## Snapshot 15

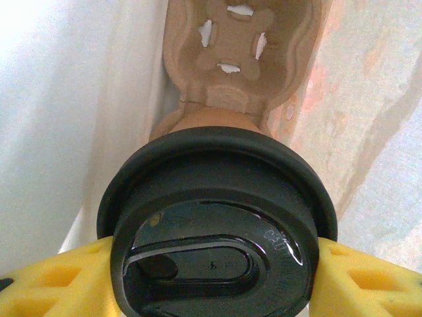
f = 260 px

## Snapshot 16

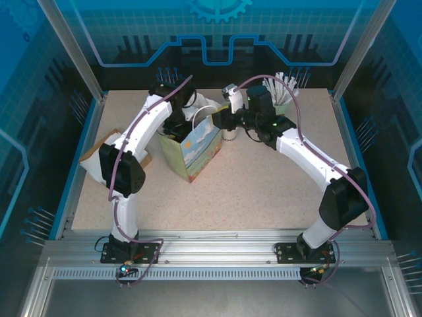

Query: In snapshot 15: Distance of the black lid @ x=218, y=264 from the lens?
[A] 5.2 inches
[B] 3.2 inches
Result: B
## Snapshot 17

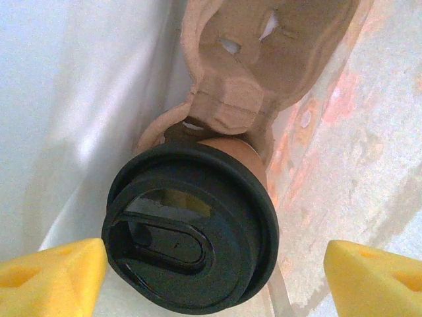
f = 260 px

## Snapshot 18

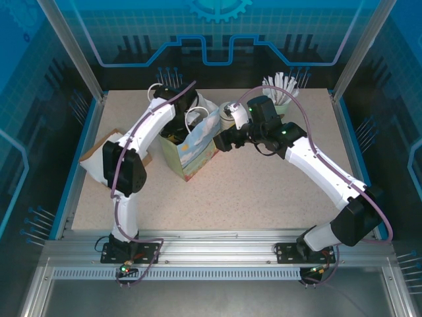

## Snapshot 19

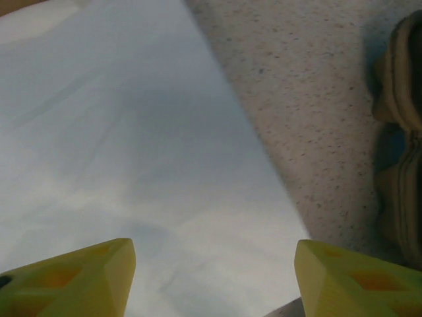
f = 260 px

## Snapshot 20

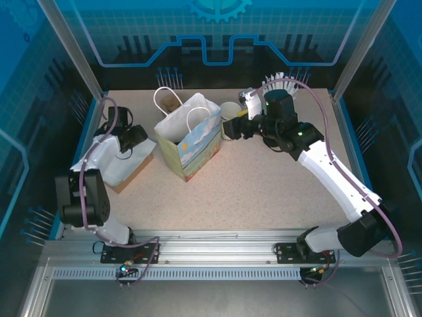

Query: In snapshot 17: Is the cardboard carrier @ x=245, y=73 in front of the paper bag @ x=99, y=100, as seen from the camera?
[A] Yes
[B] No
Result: A
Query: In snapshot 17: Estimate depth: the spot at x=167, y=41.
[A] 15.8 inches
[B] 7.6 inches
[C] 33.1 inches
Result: B
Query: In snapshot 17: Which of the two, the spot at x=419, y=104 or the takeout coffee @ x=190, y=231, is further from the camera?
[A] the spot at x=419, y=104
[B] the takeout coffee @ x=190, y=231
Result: A
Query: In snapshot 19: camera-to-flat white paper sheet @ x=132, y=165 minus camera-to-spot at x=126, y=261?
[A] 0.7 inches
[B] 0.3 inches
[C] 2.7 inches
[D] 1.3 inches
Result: C
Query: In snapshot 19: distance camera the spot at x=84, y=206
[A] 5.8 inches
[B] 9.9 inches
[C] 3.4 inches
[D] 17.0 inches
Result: A
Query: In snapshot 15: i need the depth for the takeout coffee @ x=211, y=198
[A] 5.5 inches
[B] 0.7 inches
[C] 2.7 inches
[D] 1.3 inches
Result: C
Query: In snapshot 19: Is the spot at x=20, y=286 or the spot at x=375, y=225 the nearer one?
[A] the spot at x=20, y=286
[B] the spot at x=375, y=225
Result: A
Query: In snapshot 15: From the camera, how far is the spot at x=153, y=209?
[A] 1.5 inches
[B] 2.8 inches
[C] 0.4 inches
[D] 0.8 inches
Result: B
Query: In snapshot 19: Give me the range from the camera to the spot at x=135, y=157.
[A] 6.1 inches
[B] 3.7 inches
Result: A
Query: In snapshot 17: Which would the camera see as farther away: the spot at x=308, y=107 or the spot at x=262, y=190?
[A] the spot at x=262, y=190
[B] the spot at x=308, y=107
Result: B
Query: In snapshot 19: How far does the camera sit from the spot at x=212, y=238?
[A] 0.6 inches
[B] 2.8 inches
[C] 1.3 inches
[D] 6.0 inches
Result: D
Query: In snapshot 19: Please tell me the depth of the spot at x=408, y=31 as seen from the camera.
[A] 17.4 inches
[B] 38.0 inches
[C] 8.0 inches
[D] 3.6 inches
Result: C
